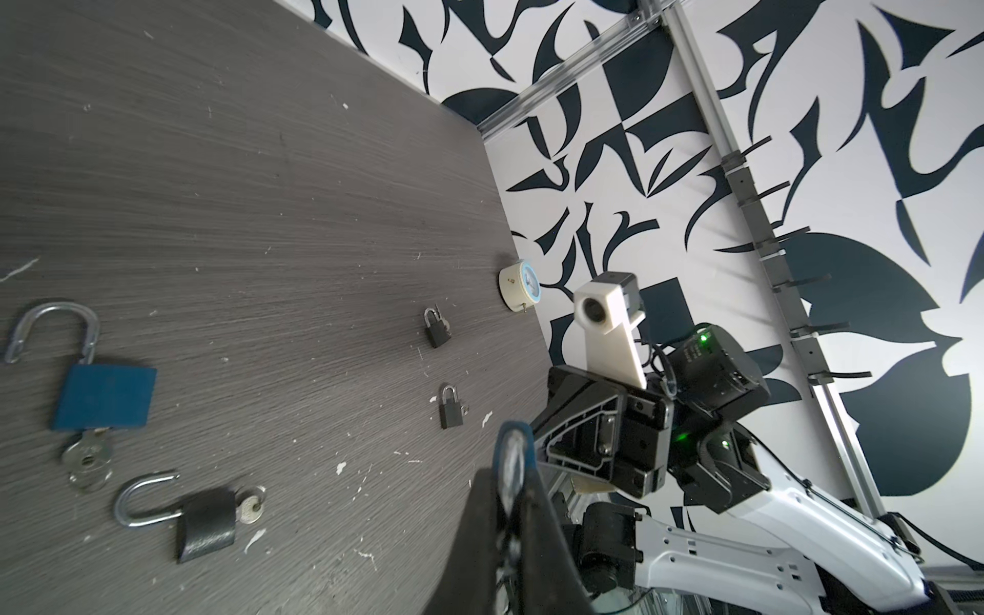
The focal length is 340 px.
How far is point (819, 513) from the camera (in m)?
0.322
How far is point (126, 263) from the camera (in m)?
0.241
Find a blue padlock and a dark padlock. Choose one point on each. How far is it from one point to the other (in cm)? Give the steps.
Blue padlock: at (107, 393), depth ≈ 20.8 cm
Dark padlock: at (438, 329), depth ≈ 47.3 cm
Difference in the image plane ≈ 15.1 cm
Depth difference = 47.3 − 20.8 = 26.5 cm
Total distance = √(difference in the image plane² + depth difference²) = √(15.1² + 26.5²) = 30.5 cm
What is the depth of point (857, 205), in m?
0.559
